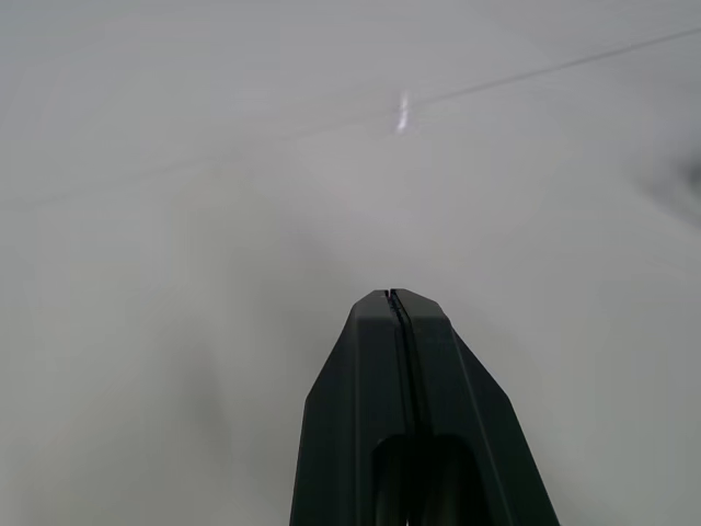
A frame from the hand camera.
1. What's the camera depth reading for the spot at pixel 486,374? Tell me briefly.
About 6.7 cm.
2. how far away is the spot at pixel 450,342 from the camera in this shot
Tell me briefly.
About 6.9 cm.
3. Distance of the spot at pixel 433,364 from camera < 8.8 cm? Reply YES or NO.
YES.
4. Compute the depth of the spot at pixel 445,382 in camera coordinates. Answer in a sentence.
I'd estimate 6.3 cm.
